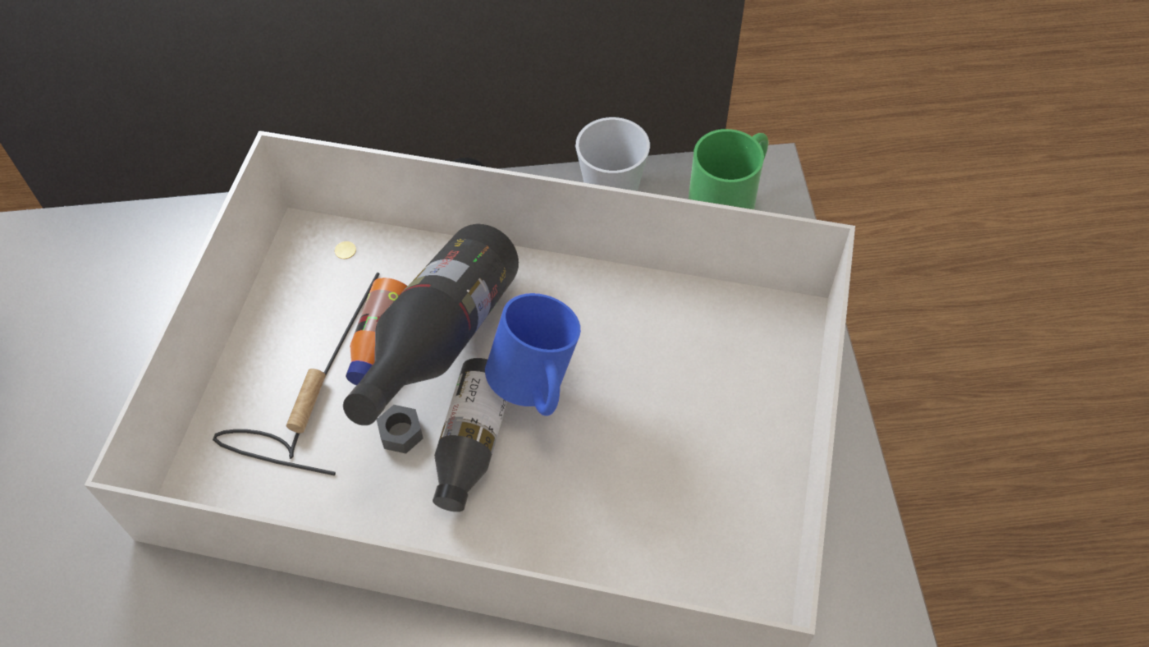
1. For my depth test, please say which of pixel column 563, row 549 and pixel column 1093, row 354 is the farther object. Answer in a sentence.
Between pixel column 563, row 549 and pixel column 1093, row 354, the one lying at greater depth is pixel column 1093, row 354.
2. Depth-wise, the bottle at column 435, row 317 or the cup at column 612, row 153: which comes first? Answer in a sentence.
Comparing the bottle at column 435, row 317 and the cup at column 612, row 153, the smaller distance from the camera belongs to the bottle.
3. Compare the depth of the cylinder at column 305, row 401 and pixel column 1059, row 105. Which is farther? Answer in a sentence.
Seen from the camera, of the cylinder at column 305, row 401 and pixel column 1059, row 105 the further one is pixel column 1059, row 105.
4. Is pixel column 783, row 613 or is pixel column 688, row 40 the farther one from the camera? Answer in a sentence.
Between pixel column 783, row 613 and pixel column 688, row 40, the object deeper in the scene is pixel column 688, row 40.
